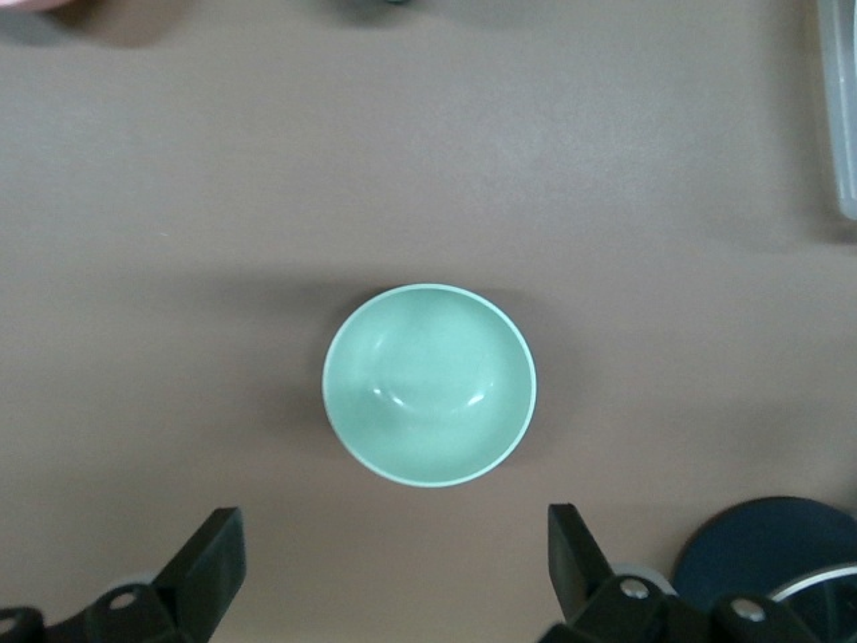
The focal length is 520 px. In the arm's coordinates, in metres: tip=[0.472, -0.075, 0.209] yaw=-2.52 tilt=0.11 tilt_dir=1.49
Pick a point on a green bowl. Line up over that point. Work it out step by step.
Green bowl: at (430, 378)
Spot straight below the gripper: (434, 348)
Offset right in the image ~ -0.003 m
Offset up in the image ~ -0.023 m
Image right, in the arm's axes = (cos(yaw), sin(yaw)) = (cos(-2.52), sin(-2.52)) = (-0.813, -0.582)
Image up, in the arm's axes = (-sin(yaw), cos(yaw)) = (0.582, -0.813)
Move = offset right * image right + offset up * image up = -0.003 * (-0.813, -0.582) + (-0.023) * (0.582, -0.813) = (-0.011, 0.020) m
New position = tip + move = (0.472, -0.075) + (-0.011, 0.020) = (0.461, -0.055) m
Distance to move = sqrt((-0.011)**2 + 0.020**2) = 0.023 m
Already lined up (within 0.02 m)? 0.023 >= 0.02, so no
